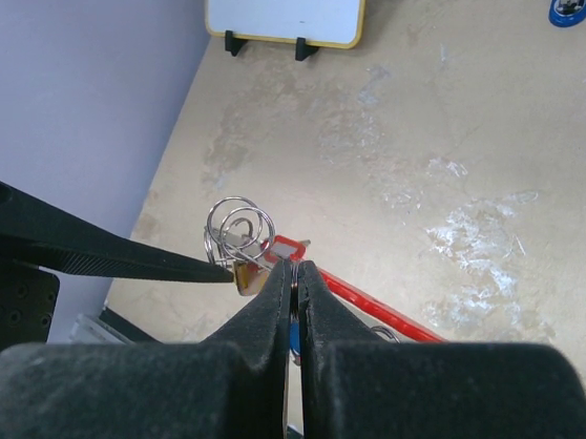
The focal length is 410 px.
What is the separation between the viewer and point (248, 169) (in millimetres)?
620

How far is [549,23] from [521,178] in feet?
0.601

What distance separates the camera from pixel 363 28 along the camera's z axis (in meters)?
0.579

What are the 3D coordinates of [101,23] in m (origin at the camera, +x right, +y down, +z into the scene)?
(-0.282, -0.288, 0.614)

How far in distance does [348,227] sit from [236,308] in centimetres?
19.1

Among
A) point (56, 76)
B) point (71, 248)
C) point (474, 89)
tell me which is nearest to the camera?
point (71, 248)

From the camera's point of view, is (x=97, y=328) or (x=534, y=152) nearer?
(x=534, y=152)

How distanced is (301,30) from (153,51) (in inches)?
10.36

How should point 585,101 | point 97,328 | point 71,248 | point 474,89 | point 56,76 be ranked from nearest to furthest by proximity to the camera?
point 71,248
point 585,101
point 474,89
point 56,76
point 97,328

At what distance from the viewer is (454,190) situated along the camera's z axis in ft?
1.492

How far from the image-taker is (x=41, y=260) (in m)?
0.142

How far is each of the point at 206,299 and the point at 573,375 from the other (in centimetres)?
59.1

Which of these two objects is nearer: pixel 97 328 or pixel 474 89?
pixel 474 89

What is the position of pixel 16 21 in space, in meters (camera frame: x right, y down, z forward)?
(-0.351, -0.251, 0.533)

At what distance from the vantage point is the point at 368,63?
561mm

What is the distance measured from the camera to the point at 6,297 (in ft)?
0.499

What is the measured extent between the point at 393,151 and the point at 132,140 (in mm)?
440

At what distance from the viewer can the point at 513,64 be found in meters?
0.458

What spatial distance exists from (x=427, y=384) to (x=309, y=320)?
0.059m

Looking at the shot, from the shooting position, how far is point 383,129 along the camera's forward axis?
0.521m

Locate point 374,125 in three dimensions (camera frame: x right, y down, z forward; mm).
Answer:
(105, -121, 530)

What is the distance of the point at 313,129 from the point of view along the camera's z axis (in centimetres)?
57.8

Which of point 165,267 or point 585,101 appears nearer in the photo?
point 165,267
